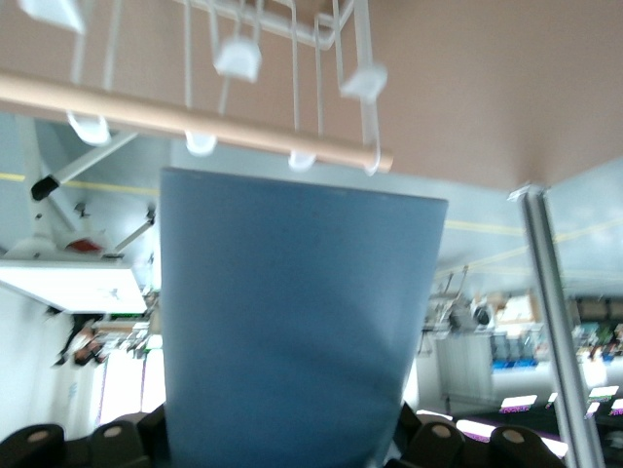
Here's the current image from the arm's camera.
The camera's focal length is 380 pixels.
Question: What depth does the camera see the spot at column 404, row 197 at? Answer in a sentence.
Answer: The depth of the spot at column 404, row 197 is 0.080 m.

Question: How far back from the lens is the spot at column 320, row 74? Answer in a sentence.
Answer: From the lens, the spot at column 320, row 74 is about 0.413 m away.

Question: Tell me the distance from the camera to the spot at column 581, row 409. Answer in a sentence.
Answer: The camera is separated from the spot at column 581, row 409 by 0.657 m.

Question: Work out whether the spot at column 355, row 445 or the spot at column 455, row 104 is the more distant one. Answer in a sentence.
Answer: Between the spot at column 355, row 445 and the spot at column 455, row 104, the more distant from the lens is the spot at column 455, row 104.

